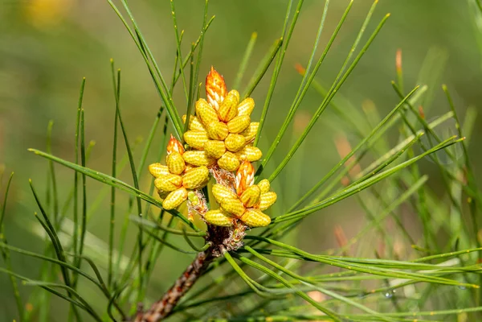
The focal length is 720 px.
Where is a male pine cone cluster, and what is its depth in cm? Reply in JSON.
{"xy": [218, 154], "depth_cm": 23.1}
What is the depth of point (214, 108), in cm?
24.0
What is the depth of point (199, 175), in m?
0.23
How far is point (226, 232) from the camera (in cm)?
24.4
